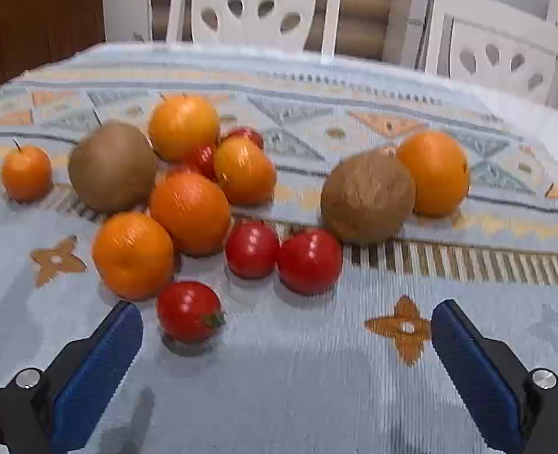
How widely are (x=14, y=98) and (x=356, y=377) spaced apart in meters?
0.494

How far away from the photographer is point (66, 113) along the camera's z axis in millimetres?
323

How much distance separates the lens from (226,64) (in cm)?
45.2

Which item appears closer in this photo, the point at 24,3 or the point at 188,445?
the point at 188,445

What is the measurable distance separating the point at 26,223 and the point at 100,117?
0.155 m

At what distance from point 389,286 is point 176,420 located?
5.14 inches

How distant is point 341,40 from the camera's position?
1640mm

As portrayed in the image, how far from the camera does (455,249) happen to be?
8.44 inches

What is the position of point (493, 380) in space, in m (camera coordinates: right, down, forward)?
(0.051, 0.038, 0.069)

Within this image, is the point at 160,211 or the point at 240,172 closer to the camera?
the point at 160,211

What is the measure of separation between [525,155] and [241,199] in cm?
31.0

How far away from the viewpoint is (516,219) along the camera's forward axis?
240mm

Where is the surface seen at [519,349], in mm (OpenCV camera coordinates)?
(131, 70, 157)

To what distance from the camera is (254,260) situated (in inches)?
7.09

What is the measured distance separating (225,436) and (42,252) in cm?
15.5

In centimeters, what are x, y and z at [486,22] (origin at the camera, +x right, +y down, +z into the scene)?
(42.6, -41.1, 55.5)

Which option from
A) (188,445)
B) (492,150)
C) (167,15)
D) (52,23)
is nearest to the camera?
(188,445)

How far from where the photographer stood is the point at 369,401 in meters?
0.141

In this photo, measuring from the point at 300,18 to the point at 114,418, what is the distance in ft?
2.430

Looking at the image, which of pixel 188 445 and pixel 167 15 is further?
pixel 167 15

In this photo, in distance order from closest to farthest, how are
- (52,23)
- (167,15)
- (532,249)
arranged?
(532,249)
(52,23)
(167,15)

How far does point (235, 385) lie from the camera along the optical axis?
14.5 centimetres

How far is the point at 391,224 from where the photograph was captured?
7.67 inches
